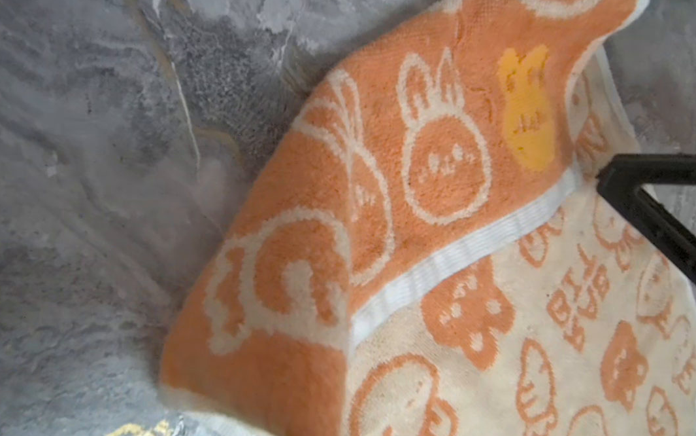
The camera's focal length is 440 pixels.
What's the range from the camera to the surface at 599,419 (meters)? Roughly is fine. Format: JSON
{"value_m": 0.29}
Tell me if the surface at 174,177 is nearer to the camera than 0.1 meters. Format: JSON
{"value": false}
distance from camera to the surface at 317,120 (meters)? Roughly is fine. Format: JSON
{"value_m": 0.14}
Compare the surface at 675,383 with the surface at 19,164: which one is closer to the camera? Format: JSON
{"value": "surface at 19,164"}
Does the surface at 151,247 lie beyond 0.07 meters of the camera? Format: JSON
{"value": true}
